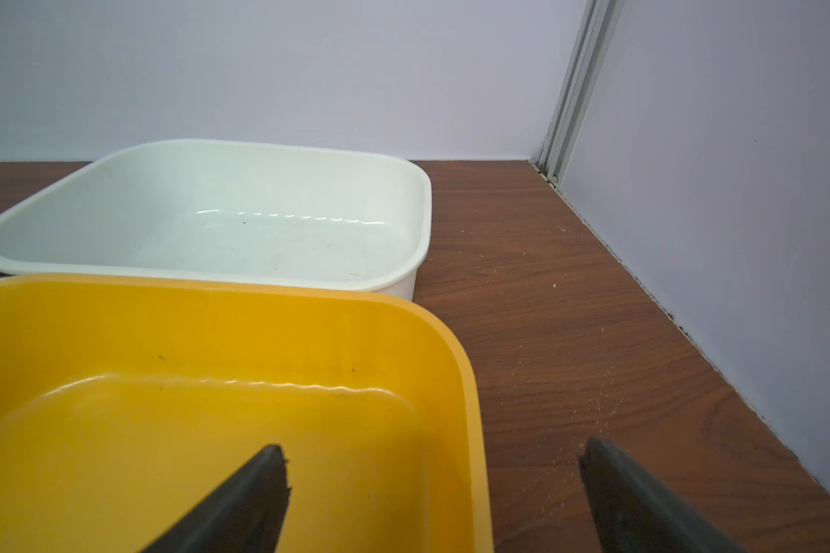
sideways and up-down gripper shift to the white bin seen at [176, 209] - 22.8 centimeters left / 1.7 centimeters up
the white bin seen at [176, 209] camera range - 28.2 centimeters
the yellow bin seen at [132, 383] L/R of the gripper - left
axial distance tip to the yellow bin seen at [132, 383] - 7.7 centimeters
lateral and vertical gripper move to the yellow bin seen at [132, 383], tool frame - 17.5 centimeters left / 4.4 centimeters down
